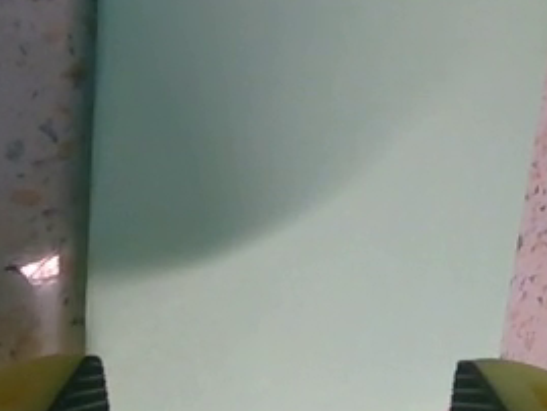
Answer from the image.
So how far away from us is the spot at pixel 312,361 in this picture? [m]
About 0.136 m from the camera.

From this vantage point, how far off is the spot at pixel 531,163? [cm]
That's 15.8 cm.

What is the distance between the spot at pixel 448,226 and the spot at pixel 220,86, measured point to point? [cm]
6.2 cm or so.

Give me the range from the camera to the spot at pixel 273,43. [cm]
About 10.6 cm from the camera.

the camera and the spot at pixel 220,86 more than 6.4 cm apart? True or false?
true

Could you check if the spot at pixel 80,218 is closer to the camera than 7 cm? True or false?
false

